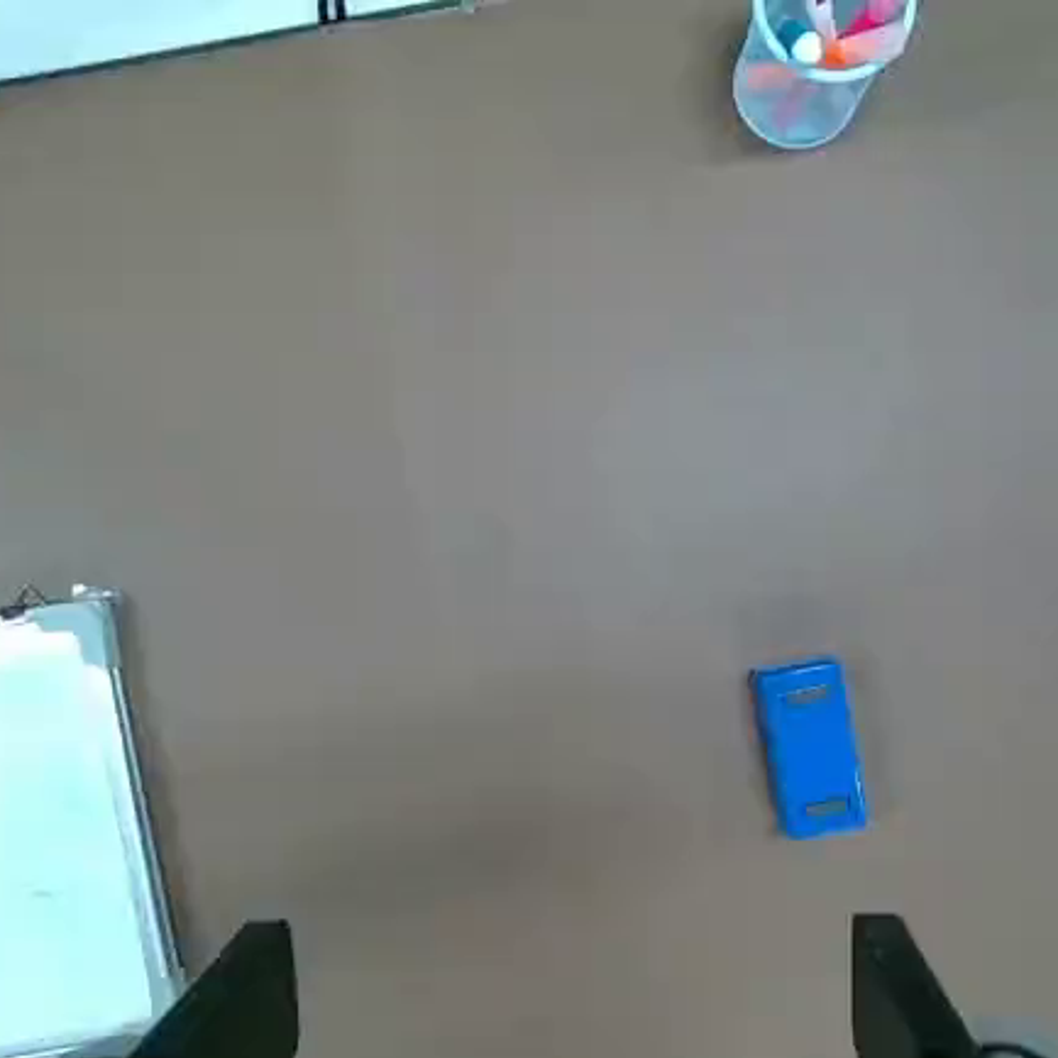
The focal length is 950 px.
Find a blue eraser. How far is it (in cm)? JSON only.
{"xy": [802, 697], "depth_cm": 58.9}
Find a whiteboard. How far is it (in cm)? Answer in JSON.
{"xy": [13, 941], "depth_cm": 61.3}
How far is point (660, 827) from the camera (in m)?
0.624
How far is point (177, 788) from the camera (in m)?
0.617
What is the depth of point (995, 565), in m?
0.621
